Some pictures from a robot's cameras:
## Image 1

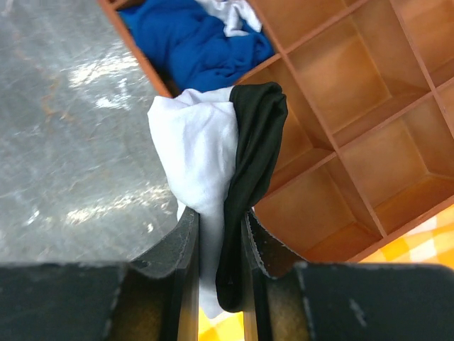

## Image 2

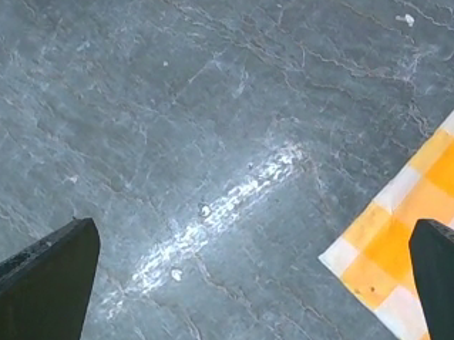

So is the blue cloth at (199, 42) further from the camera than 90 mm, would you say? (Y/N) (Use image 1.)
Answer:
Y
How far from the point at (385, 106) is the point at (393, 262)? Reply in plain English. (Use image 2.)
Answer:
It comes to 89 mm.
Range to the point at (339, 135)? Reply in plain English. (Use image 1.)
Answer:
Approximately 236 mm.
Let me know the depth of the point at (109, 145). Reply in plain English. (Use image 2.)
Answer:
Depth: 369 mm.
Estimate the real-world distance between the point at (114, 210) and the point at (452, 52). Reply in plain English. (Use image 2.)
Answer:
Best guess: 224 mm.
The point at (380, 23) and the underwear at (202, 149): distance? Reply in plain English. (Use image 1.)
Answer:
approx 185 mm
